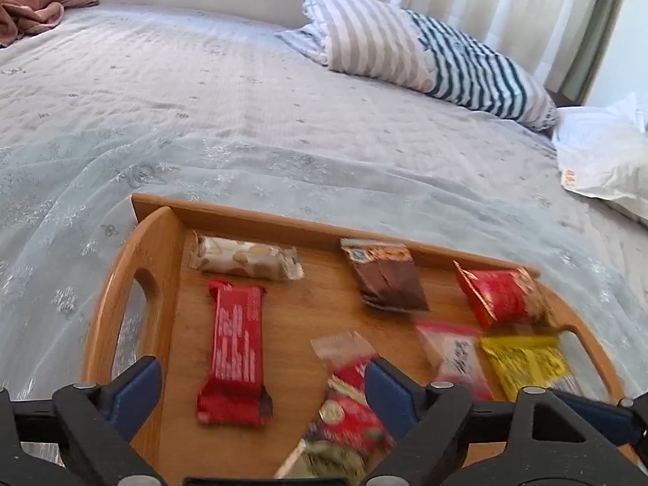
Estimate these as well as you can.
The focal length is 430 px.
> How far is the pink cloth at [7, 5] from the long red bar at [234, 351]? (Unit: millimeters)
about 919 mm
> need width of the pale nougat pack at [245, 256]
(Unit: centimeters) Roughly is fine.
about 2 cm
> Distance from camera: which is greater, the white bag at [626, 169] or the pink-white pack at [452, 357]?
the white bag
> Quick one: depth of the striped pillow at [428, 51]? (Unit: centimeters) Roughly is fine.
about 101 cm
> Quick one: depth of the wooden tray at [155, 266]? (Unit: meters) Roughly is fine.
about 0.24 m
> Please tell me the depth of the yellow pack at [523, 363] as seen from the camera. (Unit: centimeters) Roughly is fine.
about 26 cm
